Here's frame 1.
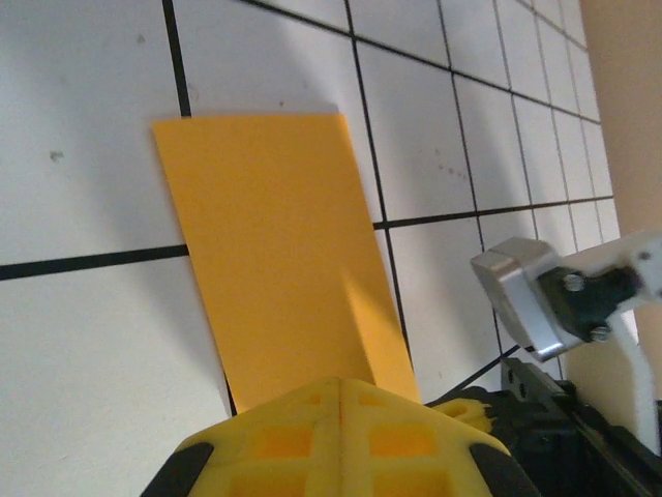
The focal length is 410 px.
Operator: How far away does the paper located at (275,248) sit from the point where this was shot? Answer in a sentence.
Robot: Its depth is about 0.163m.
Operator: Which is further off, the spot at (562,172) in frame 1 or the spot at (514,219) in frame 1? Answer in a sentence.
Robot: The spot at (562,172) in frame 1 sits farther back.
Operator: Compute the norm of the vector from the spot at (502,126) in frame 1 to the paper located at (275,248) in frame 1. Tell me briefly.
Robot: Best guess: 0.252m.
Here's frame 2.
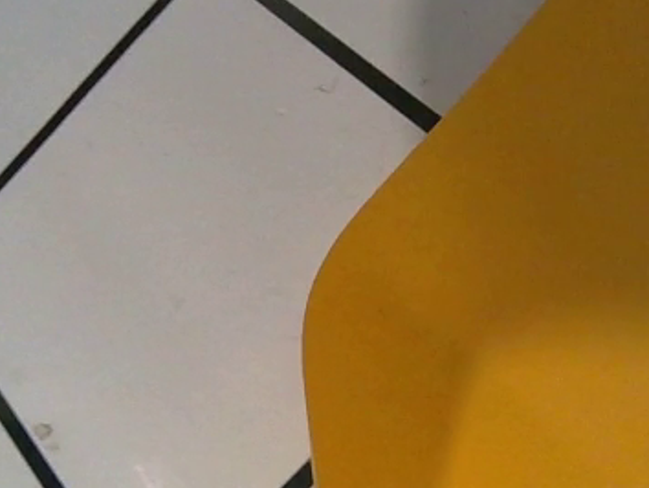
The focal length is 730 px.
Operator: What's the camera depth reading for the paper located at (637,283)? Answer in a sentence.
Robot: I'd estimate 0.106m.
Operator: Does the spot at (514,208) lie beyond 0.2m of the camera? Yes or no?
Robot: No
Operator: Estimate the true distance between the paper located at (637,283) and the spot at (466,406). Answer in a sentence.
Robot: The distance is about 0.030m.
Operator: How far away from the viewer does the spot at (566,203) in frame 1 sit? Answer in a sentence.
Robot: I'd say 0.414m.
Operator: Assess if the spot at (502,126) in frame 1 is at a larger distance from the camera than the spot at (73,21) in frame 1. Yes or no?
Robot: Yes
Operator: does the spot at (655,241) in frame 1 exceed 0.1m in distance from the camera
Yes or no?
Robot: Yes
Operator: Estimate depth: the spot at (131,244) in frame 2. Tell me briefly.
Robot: Close to 0.149m.
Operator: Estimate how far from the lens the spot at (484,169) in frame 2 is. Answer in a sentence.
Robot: It's about 0.123m away.
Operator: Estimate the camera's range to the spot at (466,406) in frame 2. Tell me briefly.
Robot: Close to 0.105m.
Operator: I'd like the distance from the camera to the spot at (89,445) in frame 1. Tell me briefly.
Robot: Around 0.113m.
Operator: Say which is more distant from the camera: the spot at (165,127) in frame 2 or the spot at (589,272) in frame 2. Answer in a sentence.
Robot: The spot at (165,127) in frame 2 is farther.
